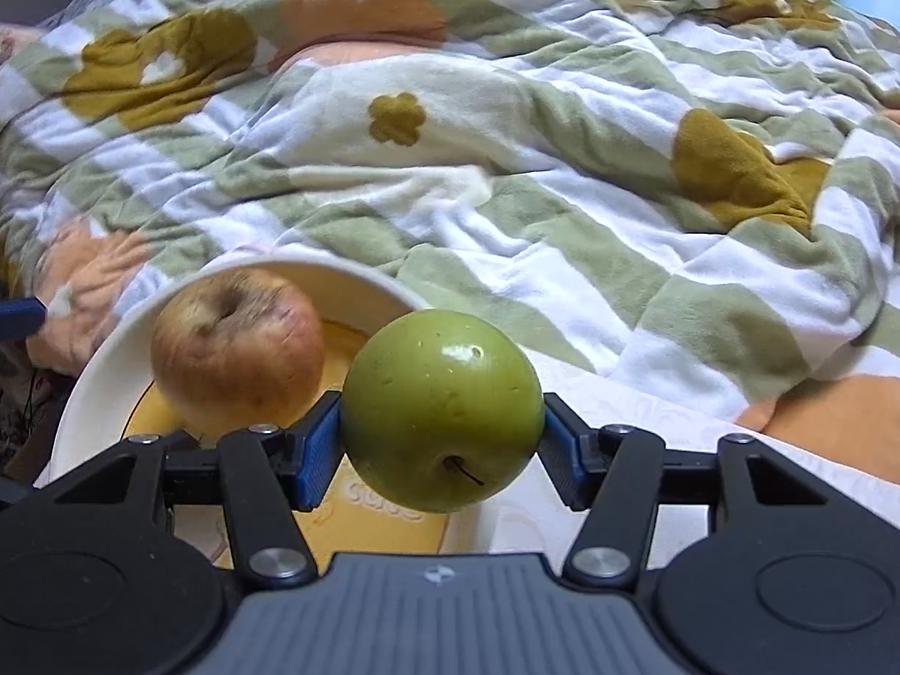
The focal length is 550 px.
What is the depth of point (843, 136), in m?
0.522
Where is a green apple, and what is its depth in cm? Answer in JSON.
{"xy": [442, 409], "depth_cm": 11.2}
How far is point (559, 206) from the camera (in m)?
0.518
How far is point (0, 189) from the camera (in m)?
0.628
